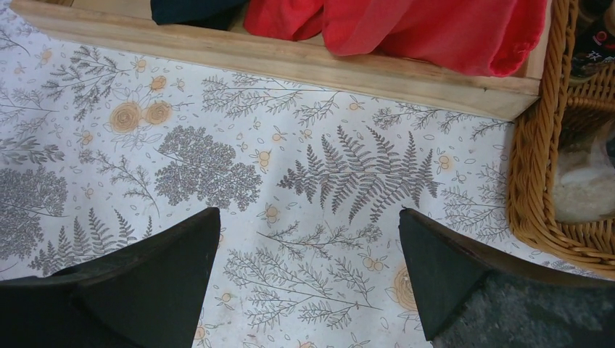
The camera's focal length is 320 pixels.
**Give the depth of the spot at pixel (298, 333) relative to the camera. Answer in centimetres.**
28.7 centimetres

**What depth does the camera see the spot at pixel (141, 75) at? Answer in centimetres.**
37.6 centimetres

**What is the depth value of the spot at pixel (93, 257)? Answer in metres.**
0.329 metres

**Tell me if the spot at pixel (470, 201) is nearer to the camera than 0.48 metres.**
yes

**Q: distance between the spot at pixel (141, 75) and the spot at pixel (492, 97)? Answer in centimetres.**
38.2 centimetres

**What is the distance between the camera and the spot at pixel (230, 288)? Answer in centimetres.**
30.4 centimetres

